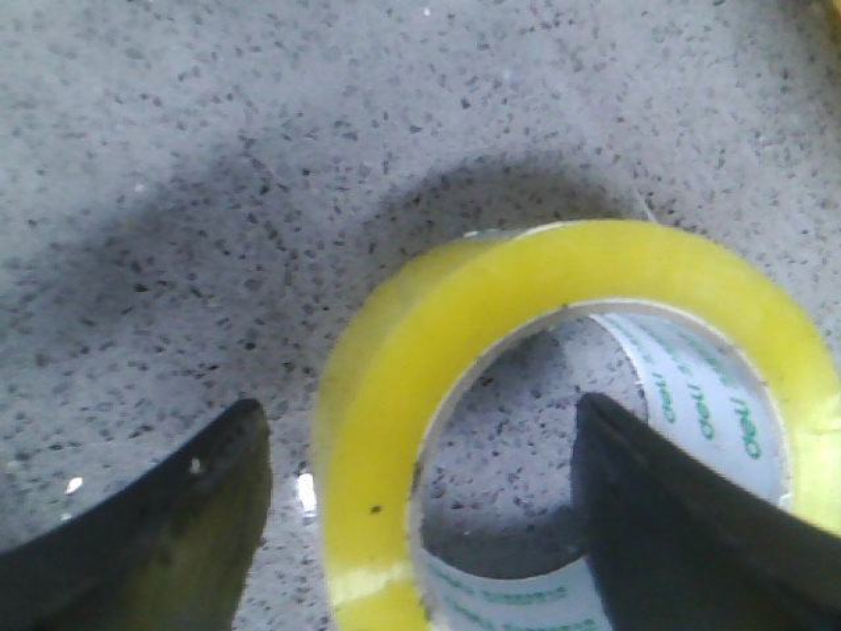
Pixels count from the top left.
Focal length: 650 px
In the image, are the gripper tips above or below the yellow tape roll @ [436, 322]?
below
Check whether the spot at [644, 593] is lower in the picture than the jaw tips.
yes
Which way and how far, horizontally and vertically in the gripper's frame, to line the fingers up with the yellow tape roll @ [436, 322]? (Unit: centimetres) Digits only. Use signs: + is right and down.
(0.3, -2.7)
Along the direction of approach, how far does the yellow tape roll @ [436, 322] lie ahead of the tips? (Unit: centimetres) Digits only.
0.5
